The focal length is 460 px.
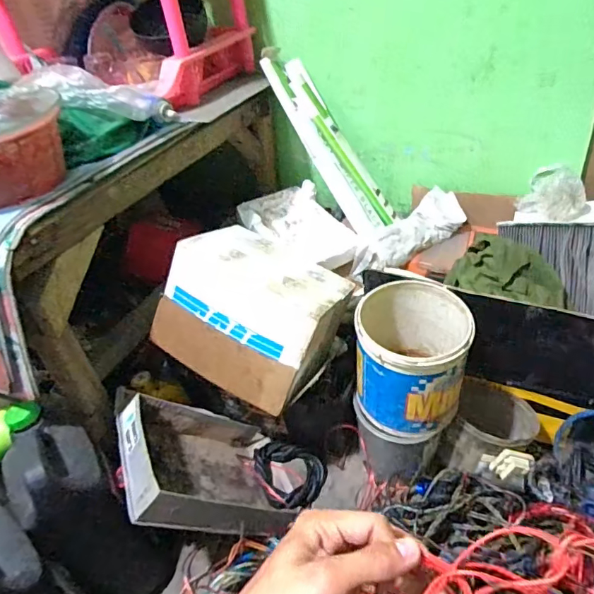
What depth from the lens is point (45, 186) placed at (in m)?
0.639

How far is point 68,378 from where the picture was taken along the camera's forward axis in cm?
80.1

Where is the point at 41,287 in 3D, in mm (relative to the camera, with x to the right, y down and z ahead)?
(-344, -15, 650)

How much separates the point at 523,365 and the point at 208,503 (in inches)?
22.06

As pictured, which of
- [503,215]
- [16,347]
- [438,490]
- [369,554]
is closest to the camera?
[369,554]

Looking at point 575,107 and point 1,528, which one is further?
point 575,107

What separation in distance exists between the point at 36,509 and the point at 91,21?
86.1cm

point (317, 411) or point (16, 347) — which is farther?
point (317, 411)

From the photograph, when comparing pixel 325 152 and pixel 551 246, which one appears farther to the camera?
pixel 325 152

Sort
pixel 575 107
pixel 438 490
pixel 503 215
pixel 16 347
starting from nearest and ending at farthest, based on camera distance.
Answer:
pixel 16 347, pixel 438 490, pixel 575 107, pixel 503 215

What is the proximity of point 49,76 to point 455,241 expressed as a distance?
0.839 metres

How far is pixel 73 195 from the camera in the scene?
644 millimetres

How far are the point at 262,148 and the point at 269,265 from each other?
0.441 meters

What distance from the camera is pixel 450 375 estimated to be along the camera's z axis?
691 millimetres

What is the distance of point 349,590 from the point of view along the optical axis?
266 mm

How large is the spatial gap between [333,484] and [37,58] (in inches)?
39.98

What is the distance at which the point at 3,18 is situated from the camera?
92.3 cm

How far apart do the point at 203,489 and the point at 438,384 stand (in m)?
0.434

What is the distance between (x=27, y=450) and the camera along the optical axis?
27.38 inches

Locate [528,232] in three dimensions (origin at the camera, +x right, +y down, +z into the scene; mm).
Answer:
(417, -116, 793)

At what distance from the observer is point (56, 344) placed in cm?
76.8

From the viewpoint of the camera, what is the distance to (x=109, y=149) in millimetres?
744

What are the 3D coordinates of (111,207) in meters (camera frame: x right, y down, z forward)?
(-0.280, -0.139, 0.712)
